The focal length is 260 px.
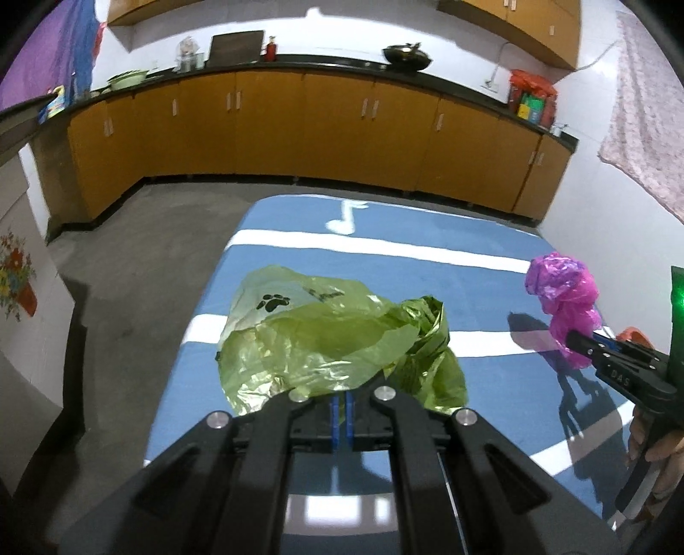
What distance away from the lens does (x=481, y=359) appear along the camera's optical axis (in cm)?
20.4

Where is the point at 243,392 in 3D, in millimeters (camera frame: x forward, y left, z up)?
(98, 41, -47)

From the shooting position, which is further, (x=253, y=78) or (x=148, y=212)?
(x=148, y=212)

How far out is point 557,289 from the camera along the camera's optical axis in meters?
0.17

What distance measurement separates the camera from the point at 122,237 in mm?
994

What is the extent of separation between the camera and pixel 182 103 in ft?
3.46

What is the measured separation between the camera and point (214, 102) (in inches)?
43.00

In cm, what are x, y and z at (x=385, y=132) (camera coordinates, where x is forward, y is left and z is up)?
(128.3, -24.4, 81.7)

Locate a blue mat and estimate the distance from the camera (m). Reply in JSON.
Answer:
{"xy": [427, 273], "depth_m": 0.282}

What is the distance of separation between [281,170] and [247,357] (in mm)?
1529

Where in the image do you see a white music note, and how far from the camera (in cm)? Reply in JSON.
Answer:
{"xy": [347, 216], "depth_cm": 34.9}

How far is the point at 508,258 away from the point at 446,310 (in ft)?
0.59

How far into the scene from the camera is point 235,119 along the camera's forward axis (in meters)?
1.19

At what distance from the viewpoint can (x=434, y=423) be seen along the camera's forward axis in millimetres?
70

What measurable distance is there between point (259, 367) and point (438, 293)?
0.688ft

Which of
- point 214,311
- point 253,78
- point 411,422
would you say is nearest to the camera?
point 411,422

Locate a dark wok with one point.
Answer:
(406, 54)

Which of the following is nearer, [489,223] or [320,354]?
[320,354]

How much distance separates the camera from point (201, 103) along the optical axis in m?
1.08

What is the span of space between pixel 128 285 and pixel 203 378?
3.260 ft

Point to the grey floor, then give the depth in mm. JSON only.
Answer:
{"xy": [140, 256], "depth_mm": 925}
